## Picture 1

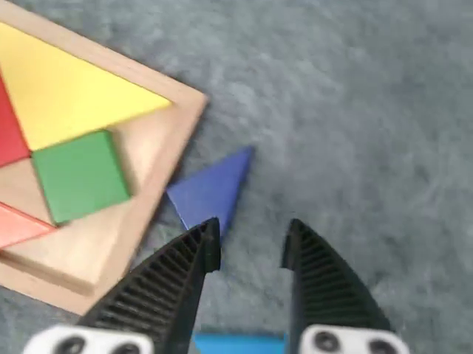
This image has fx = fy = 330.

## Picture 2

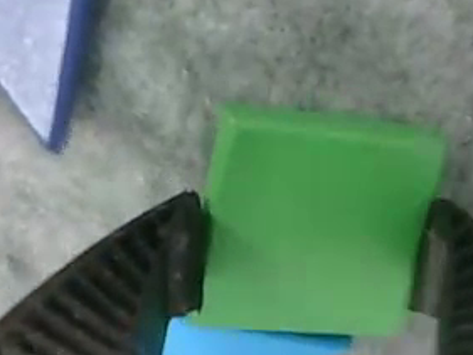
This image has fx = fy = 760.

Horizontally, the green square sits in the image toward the right.
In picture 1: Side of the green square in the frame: left.
